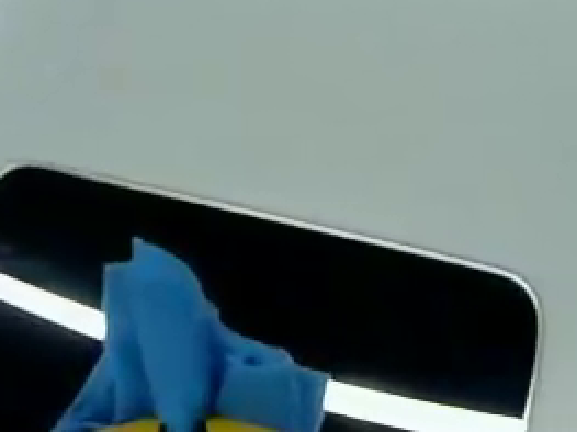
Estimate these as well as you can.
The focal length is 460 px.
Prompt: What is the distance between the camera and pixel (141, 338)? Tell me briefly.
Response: I'd say 11.8 cm.

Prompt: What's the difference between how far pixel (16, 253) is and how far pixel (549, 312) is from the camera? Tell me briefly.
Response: By about 2.1 cm.

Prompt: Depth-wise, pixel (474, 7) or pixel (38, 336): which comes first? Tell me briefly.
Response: I'd say pixel (38, 336).

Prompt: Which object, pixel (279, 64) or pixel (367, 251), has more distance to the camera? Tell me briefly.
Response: Pixel (279, 64) lies farther out.

